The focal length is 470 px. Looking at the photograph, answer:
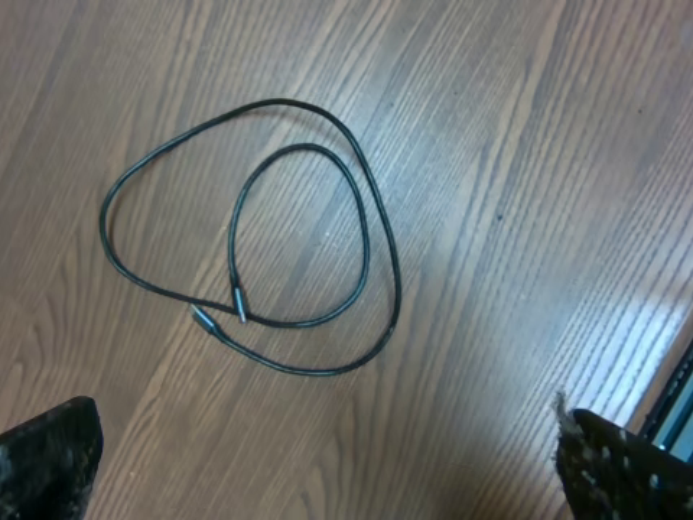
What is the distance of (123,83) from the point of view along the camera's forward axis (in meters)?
0.41

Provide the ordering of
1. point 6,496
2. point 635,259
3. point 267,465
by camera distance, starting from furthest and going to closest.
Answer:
point 267,465 → point 635,259 → point 6,496

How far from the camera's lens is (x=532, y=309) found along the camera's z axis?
14.59 inches

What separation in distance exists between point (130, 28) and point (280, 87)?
14.8 cm

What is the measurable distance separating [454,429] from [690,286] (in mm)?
210

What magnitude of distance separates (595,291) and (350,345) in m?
0.20

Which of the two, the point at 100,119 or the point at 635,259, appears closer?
the point at 635,259

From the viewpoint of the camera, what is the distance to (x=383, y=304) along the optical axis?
0.38 m

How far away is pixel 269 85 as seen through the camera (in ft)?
1.29

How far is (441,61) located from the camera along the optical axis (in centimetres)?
37.6

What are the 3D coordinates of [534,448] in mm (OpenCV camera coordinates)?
(149, 149, 372)

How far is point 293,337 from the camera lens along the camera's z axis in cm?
39.3

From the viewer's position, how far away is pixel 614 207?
14.28 inches

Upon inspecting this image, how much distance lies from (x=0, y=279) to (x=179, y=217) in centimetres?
18.6

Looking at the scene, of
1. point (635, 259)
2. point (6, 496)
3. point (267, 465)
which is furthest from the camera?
point (267, 465)

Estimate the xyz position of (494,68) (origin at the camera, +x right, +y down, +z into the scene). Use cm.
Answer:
(11.6, -15.1, 37.2)

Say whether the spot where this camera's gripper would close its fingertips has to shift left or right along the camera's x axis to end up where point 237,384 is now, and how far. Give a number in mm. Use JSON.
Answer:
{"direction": "left", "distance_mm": 90}

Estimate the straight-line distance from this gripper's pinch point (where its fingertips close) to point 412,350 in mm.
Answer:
294

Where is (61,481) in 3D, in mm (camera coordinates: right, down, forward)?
(-50, 39, 80)

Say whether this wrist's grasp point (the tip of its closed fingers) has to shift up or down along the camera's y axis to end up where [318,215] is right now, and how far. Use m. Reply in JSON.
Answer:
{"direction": "up", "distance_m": 0.070}

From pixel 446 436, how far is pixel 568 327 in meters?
0.13

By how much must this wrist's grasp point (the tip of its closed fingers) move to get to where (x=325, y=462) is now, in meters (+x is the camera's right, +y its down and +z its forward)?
(-0.015, 0.136, 0.296)

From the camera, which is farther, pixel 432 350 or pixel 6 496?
pixel 432 350

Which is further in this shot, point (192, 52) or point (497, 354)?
point (192, 52)

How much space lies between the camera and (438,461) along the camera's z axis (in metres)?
0.38

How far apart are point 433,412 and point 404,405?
24mm

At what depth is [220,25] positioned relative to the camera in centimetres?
39.7
